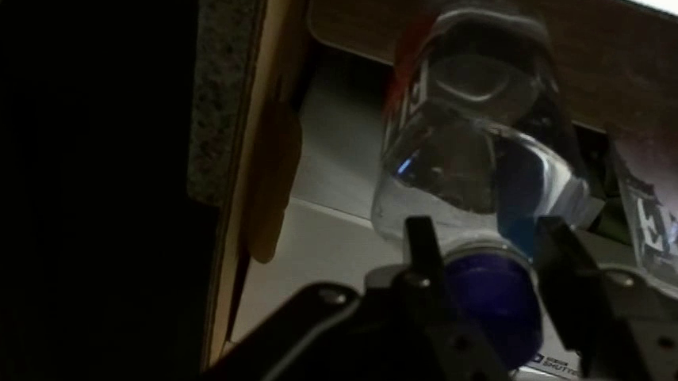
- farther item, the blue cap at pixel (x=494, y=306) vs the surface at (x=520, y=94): the surface at (x=520, y=94)
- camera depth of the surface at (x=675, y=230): 20.1 centimetres
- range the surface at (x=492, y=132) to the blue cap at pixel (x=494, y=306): 6.5 centimetres
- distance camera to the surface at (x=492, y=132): 18.7 centimetres
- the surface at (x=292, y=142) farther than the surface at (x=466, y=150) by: 7.8 centimetres
